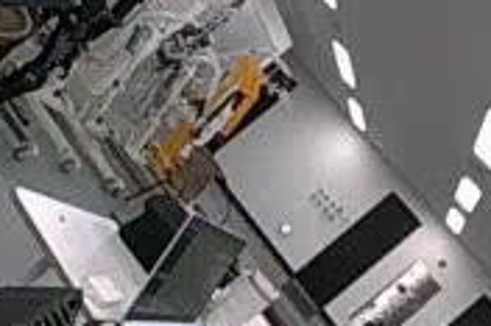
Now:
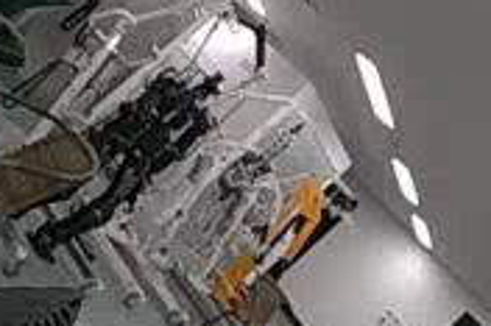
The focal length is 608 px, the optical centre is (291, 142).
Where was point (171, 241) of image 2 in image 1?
[107, 110]
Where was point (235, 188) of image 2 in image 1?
[173, 59]
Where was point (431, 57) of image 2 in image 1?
out of view
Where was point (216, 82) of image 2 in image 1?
out of view
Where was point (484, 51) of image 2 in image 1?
out of view
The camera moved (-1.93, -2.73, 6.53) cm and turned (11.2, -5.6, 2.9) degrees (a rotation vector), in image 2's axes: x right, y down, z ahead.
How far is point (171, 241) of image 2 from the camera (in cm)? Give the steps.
In image 1: (107, 110)
Lens distortion: small
Without the rotation = (107, 110) rotated by (-11.2, 5.6, -2.9) degrees = (170, 237)
Shift in y = 237 - 241 = -4 px, too small to triangulate
Depth ≈ 547.7 cm
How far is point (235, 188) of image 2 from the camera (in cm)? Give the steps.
In image 1: (173, 59)
Lens distortion: small
Without the rotation = (173, 59) rotated by (-11.2, 5.6, -2.9) degrees = (233, 183)
Shift in y = 183 - 188 = -5 px, too small to triangulate
Depth ≈ 439.6 cm
